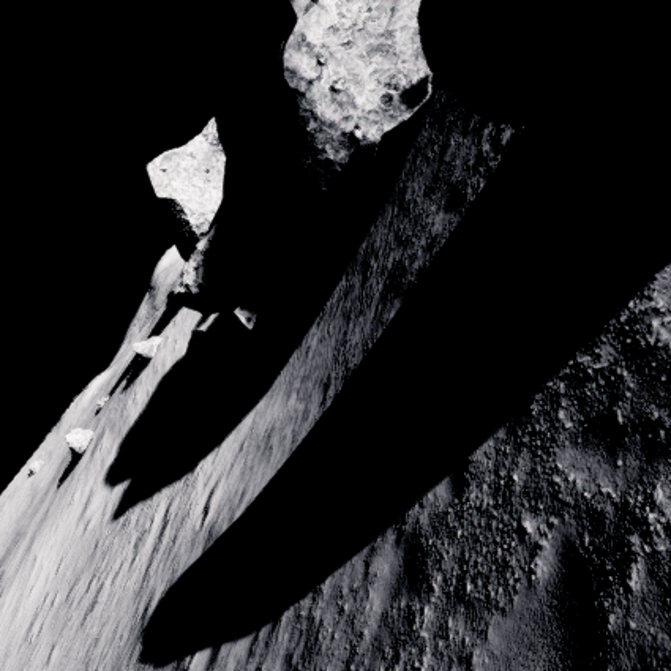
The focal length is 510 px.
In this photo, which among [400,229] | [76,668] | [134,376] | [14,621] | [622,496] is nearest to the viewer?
[622,496]

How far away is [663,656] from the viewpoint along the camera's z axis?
8.93 feet

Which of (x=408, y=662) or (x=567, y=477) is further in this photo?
(x=408, y=662)

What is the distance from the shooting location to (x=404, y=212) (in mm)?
13575

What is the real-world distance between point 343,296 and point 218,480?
27.3 feet

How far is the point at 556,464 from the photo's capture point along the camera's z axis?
4.31m

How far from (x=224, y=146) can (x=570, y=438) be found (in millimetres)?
18414

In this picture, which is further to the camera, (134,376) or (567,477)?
(134,376)

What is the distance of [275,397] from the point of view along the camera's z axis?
58.6 feet

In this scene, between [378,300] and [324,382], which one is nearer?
[378,300]

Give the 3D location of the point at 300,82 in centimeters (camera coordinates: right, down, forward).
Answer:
(-97, -705, 1444)

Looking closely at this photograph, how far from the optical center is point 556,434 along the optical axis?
4497 mm

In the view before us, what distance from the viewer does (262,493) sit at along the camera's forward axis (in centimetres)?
1340

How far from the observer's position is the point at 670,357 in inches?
147

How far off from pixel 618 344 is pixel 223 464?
16.9 m

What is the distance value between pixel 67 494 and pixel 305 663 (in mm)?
35408

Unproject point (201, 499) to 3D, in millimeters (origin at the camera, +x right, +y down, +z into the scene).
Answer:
(-5063, 6212, 18901)

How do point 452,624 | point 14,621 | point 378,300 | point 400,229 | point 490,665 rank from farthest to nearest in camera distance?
point 14,621 > point 400,229 > point 378,300 > point 452,624 > point 490,665

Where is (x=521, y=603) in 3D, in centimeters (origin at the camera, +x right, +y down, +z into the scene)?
(145, 210, 384)

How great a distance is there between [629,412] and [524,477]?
1160 mm

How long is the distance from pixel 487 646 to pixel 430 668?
32.0 inches

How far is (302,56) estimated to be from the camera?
1431 cm

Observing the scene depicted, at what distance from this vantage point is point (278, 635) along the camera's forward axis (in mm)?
8033
